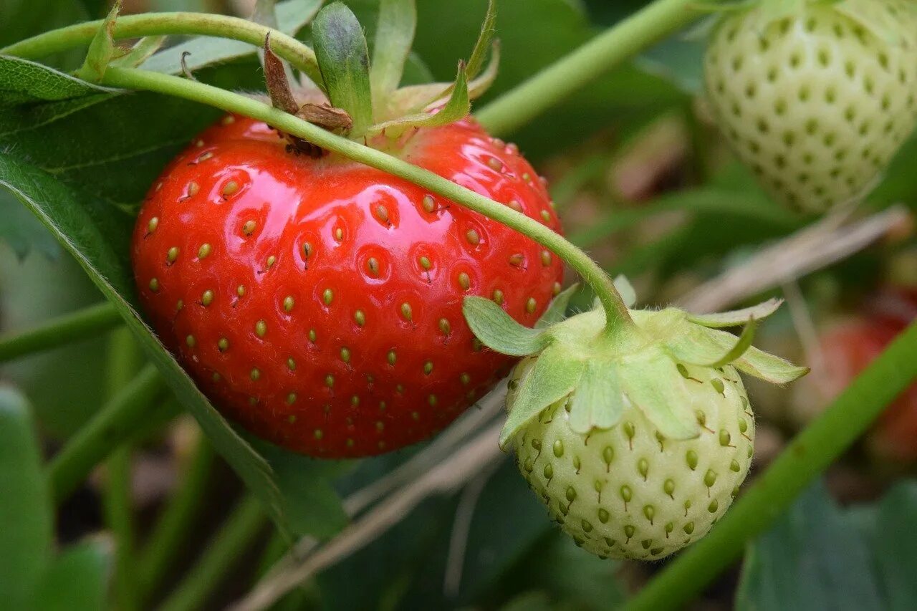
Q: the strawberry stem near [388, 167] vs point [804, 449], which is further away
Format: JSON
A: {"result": "point [804, 449]"}
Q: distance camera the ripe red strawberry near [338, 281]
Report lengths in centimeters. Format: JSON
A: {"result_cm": 13.0}
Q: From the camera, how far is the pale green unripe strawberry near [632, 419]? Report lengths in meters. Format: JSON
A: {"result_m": 0.126}
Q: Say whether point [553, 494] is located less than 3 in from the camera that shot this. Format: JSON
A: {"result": false}
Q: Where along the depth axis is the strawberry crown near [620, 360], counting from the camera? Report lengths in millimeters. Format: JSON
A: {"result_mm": 127}
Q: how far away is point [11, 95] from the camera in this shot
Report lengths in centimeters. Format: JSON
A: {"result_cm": 13.1}
